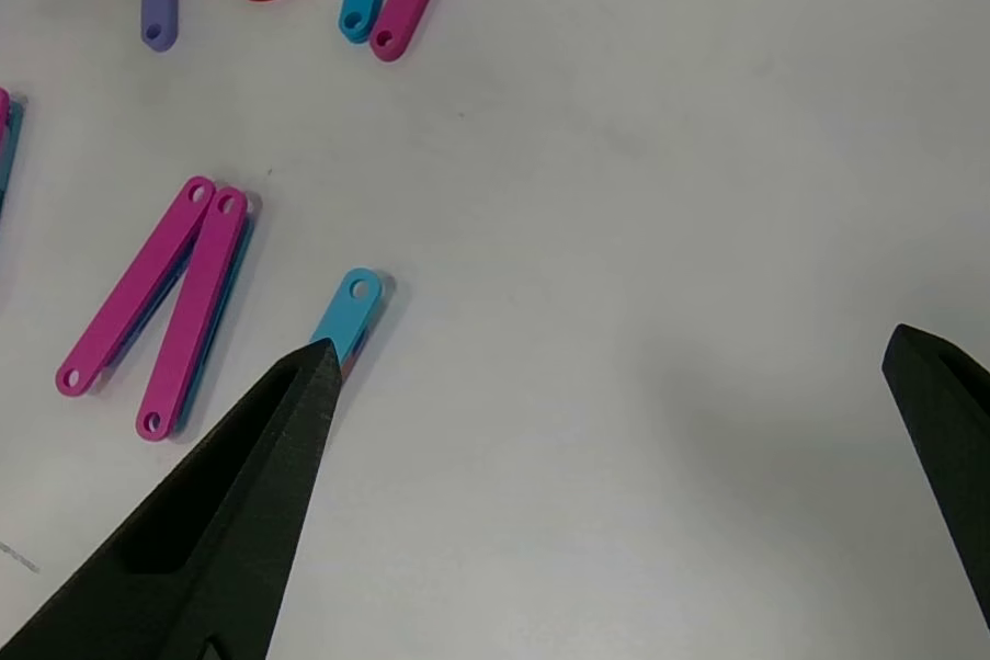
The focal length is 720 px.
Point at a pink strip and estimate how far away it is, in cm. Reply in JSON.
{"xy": [165, 247], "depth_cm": 35.7}
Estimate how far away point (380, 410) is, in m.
0.324
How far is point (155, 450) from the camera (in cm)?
34.9
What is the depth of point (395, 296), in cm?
33.4
